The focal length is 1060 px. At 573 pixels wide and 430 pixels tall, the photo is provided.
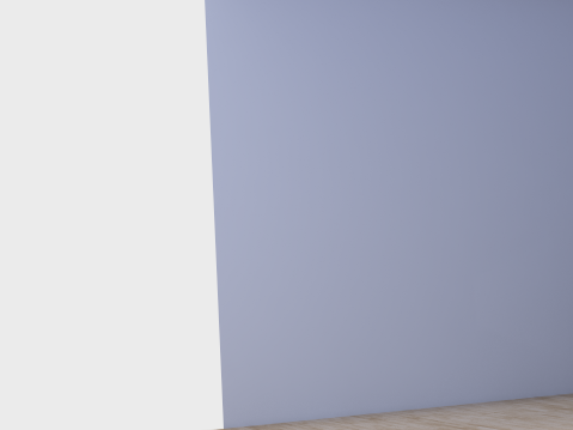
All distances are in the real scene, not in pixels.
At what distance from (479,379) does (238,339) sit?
1.63m

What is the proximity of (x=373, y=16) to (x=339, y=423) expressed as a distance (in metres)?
2.50

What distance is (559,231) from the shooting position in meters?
6.99

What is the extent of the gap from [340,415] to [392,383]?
0.39 m

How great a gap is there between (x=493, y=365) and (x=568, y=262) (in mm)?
910

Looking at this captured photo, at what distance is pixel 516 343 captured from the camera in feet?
22.3

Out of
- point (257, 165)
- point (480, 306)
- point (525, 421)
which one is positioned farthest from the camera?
point (480, 306)

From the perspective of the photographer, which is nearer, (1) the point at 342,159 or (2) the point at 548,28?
(1) the point at 342,159

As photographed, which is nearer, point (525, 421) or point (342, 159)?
point (525, 421)

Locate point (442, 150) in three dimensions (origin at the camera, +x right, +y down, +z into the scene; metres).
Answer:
(0.99, -0.41, 6.72)

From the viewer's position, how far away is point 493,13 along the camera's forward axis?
22.8 feet

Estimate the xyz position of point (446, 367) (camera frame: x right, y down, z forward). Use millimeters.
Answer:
(1007, 957, 6593)

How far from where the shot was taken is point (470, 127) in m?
6.80

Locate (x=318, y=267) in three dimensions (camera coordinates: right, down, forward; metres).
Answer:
(0.19, 0.31, 6.34)

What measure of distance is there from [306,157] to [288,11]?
0.86 meters

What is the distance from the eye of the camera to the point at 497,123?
688cm

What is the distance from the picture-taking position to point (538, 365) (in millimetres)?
6840

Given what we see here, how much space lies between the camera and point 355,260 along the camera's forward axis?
643 cm

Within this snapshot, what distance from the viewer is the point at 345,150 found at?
647 cm

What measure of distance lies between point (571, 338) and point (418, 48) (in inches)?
85.5

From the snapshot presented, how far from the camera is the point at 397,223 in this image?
6558mm

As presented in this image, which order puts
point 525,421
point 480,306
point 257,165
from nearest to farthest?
point 525,421
point 257,165
point 480,306
